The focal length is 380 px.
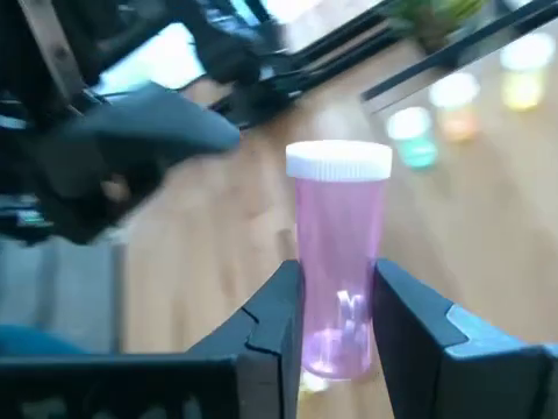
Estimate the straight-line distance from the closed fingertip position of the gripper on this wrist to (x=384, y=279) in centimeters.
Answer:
2.1

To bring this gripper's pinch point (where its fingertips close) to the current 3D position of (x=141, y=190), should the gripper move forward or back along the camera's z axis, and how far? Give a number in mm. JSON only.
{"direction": "forward", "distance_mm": 72}

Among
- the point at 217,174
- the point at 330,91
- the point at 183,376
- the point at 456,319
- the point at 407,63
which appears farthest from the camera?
the point at 217,174

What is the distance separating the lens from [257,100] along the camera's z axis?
0.63 m

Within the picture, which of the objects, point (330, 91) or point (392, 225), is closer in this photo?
point (392, 225)

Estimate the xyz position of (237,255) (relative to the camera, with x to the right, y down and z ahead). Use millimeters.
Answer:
(-62, 70, 581)

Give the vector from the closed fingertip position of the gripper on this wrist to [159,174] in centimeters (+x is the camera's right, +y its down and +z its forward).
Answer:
(-7.2, -3.5, 6.8)

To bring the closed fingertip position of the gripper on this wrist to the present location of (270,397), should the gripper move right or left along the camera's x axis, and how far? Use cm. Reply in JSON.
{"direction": "left", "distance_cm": 1.9}

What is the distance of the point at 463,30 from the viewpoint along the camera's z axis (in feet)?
1.41

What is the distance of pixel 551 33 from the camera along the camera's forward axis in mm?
313

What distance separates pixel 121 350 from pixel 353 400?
39.6 cm

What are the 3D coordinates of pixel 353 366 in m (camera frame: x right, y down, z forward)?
(0.020, 0.042, 0.101)

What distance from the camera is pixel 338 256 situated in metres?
0.09

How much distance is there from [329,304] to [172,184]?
2.133 feet

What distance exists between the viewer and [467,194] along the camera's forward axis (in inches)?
11.91

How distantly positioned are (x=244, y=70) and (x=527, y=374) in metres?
0.57

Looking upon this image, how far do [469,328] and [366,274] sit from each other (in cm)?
3.4

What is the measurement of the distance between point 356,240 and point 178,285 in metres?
0.57

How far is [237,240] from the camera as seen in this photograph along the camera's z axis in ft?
1.94

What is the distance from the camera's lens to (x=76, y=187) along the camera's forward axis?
17.0cm

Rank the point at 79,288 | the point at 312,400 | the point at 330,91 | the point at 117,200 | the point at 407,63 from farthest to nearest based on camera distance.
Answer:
1. the point at 79,288
2. the point at 330,91
3. the point at 407,63
4. the point at 312,400
5. the point at 117,200

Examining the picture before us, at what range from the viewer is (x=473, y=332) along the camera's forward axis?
0.06m

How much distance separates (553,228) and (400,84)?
193mm

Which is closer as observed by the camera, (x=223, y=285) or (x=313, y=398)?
(x=313, y=398)

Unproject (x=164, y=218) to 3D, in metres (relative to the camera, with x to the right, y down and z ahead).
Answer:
(-0.204, 0.016, 0.688)

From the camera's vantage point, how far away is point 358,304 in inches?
3.82

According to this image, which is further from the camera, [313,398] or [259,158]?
[259,158]
